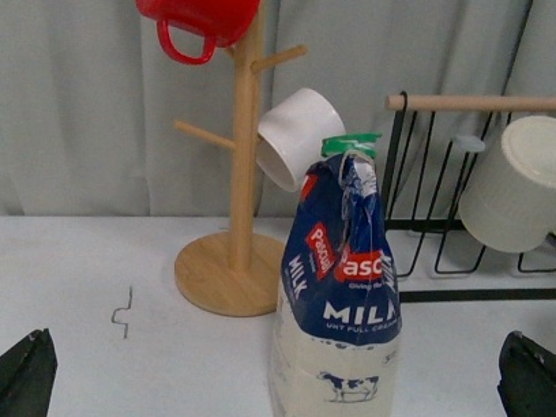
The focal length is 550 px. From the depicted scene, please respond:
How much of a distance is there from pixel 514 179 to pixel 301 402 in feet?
0.81

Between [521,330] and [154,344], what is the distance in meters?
0.33

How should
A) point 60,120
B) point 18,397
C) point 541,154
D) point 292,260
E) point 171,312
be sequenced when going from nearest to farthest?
point 18,397, point 292,260, point 541,154, point 171,312, point 60,120

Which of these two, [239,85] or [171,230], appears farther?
[171,230]

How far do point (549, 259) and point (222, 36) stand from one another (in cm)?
42.1

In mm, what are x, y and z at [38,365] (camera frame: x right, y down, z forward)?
(-40, 27, 87)

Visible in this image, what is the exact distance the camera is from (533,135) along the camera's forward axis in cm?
46.3

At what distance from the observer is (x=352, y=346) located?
1.024ft

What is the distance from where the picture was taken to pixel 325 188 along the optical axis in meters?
0.33

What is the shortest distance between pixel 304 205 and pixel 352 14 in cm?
23.0

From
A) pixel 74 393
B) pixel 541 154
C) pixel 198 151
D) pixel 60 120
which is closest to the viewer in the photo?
pixel 74 393

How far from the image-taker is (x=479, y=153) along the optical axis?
0.49 metres

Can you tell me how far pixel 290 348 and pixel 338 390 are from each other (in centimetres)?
3.8

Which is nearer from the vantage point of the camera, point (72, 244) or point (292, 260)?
point (292, 260)

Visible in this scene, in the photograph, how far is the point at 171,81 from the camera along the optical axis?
1.678 feet

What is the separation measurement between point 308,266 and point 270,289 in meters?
0.18

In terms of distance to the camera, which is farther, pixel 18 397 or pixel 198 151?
pixel 198 151

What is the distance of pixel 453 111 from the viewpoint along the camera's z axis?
19.75 inches

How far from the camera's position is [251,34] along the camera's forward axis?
1.346ft

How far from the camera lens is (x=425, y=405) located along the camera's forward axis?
16.52 inches

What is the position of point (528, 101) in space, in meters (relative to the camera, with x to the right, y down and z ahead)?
(0.220, -0.095, 0.509)

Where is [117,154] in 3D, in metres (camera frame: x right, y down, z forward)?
(-0.168, -0.057, 0.559)

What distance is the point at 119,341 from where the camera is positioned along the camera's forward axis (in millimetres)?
449
